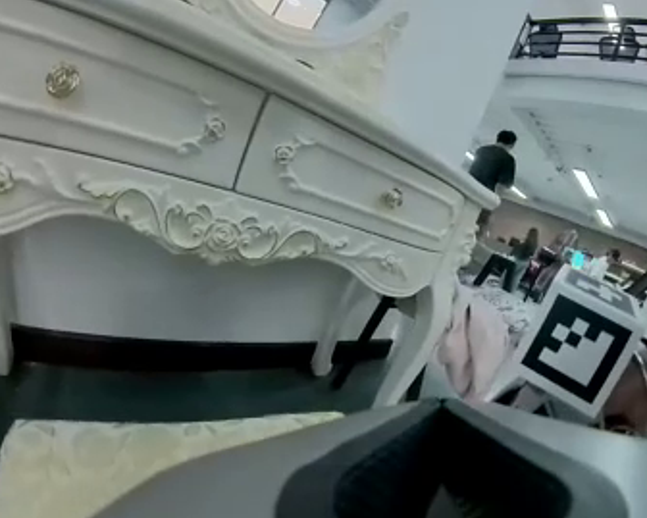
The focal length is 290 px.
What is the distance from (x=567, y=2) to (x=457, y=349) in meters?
5.37

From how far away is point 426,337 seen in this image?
1.960 ft

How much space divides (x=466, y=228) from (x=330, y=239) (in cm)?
30.3

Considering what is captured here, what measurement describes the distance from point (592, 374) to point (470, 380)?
582 mm

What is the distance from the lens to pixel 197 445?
233 millimetres

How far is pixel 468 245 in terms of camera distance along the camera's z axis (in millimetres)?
557

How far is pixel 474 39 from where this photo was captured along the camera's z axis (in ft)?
2.50

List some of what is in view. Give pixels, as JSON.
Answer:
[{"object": "seat", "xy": [108, 463]}]

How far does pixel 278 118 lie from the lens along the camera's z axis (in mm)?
336

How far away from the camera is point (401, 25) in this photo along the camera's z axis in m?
0.67

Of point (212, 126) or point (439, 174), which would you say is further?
point (439, 174)

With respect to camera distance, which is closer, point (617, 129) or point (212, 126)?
point (212, 126)

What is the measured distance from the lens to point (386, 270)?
18.43 inches

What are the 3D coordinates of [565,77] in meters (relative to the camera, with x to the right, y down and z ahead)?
(2.206, -1.865, 1.889)

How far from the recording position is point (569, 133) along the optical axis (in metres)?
2.65

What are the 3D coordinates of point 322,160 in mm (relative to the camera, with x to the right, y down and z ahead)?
(-5, -125, 373)

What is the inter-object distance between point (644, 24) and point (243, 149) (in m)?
3.97

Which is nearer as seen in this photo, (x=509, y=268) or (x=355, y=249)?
(x=355, y=249)
